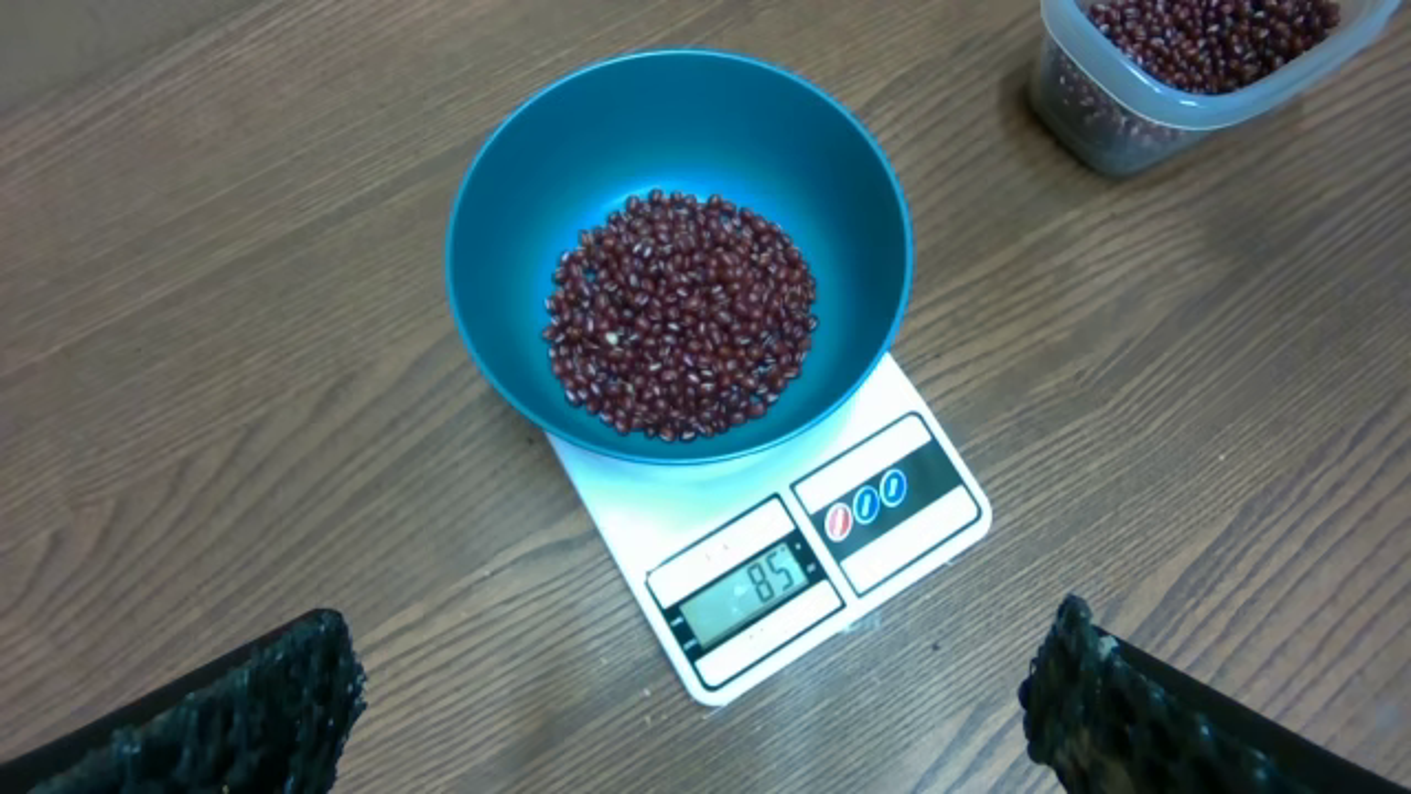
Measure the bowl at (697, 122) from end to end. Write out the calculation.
Actual size ~ 16.9 cm
Edges: (448, 256), (911, 256)
Apparent size = 911 - 448 = 463 px
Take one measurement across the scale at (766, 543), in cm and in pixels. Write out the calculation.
Actual size ~ 15.3 cm
Edges: (627, 577), (926, 406)
Apparent size = sqrt((926 - 627)**2 + (577 - 406)**2) = 344 px
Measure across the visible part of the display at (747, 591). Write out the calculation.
Actual size ~ 5.2 cm
Edges: (691, 627), (796, 561)
Apparent size = sqrt((796 - 691)**2 + (627 - 561)**2) = 124 px
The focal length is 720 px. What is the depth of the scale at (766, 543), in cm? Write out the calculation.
Distance = focal length * actual size / apparent size = 720 * 15.3 / 344 = 32.0 cm
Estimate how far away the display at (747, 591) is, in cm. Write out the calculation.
Distance = focal length * actual size / apparent size = 720 * 5.2 / 124 = 30.2 cm
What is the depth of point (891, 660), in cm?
31.0
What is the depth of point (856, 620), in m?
0.32
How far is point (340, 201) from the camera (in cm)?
38.7
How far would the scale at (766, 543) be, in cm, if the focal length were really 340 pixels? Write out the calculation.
Distance = focal length * actual size / apparent size = 340 * 15.3 / 344 = 15.1 cm
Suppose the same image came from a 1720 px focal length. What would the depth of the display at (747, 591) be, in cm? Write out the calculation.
Distance = focal length * actual size / apparent size = 1720 * 5.2 / 124 = 72.1 cm
